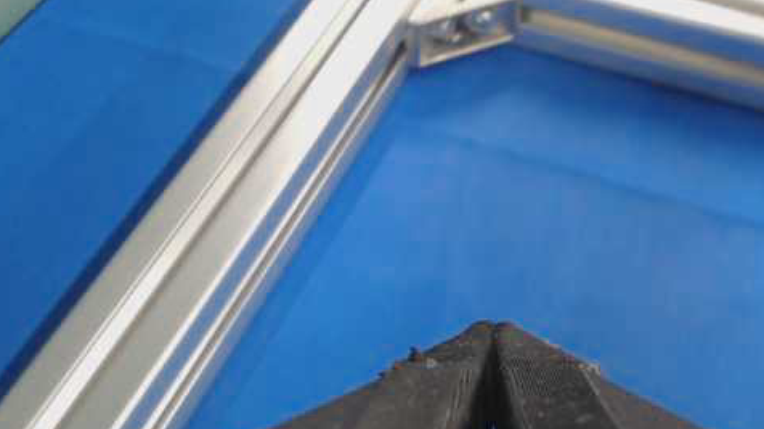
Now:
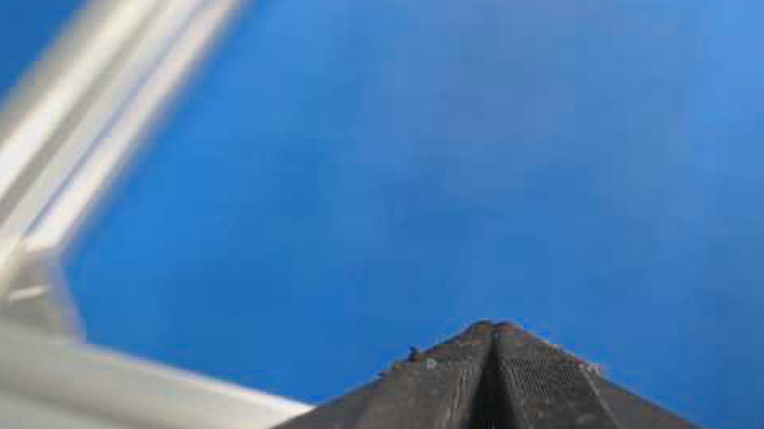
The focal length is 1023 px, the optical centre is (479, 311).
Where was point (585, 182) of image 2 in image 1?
out of view
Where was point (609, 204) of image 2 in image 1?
out of view
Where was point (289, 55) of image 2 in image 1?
[327, 383]
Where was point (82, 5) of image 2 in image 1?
[62, 294]
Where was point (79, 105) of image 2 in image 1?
out of view
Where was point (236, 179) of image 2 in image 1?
out of view
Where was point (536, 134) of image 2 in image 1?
out of view
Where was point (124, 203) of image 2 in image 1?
out of view
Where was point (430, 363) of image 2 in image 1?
on the gripper
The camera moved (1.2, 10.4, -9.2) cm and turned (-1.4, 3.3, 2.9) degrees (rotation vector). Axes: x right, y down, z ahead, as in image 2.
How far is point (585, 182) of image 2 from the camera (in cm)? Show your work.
Same point in image 1: out of view, so can't triangulate
Depth by eye: about 33.0 cm
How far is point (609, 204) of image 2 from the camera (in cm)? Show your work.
Same point in image 1: out of view, so can't triangulate
Depth by eye: about 32.5 cm
